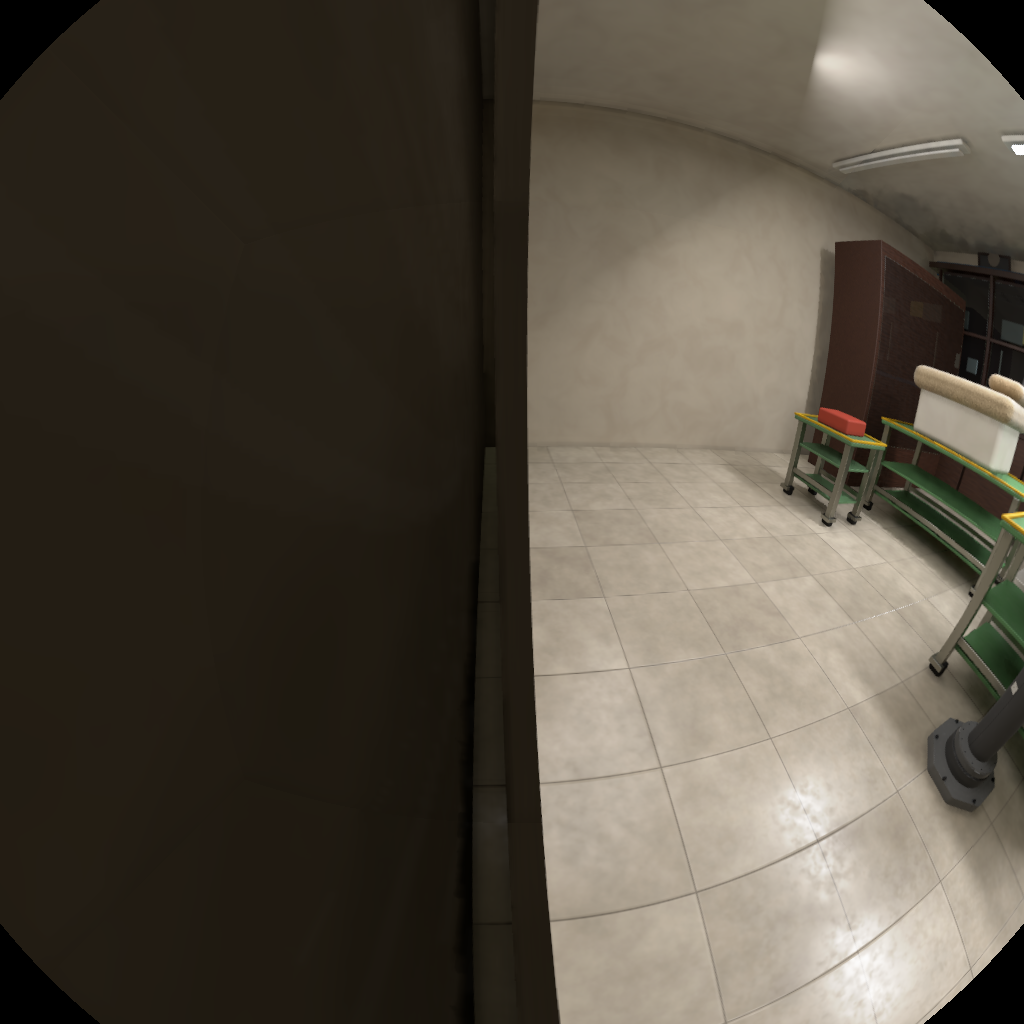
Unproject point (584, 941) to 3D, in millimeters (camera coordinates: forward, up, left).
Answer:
(555, -1075, -181)

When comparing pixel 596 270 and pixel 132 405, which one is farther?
pixel 596 270

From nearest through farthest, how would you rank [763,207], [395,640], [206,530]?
[206,530] → [395,640] → [763,207]

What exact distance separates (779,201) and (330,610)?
5007 mm

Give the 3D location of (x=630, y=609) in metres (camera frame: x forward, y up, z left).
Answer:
(1.740, -0.451, -0.549)

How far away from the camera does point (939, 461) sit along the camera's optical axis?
3.066m

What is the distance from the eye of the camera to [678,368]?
347.6 centimetres

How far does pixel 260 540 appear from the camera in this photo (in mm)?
140

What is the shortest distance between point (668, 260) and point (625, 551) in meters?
2.811

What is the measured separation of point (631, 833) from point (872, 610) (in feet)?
6.141

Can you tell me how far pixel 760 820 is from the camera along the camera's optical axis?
2.575ft

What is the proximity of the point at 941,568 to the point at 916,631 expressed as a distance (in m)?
1.192

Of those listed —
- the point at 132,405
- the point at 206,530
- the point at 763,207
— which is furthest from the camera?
the point at 763,207

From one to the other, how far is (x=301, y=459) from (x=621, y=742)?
133.0cm

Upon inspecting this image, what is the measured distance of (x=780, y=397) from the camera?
3.608 metres

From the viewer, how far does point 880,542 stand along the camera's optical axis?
2.141 metres

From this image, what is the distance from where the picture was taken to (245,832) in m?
0.089

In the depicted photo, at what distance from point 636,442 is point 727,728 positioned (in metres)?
3.119

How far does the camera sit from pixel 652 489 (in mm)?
2930

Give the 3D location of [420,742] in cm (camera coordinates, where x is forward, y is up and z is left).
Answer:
(40.5, -27.2, 10.8)

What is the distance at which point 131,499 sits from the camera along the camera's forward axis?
71 millimetres

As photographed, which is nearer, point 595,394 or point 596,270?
point 596,270

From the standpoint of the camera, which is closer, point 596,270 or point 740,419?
point 596,270
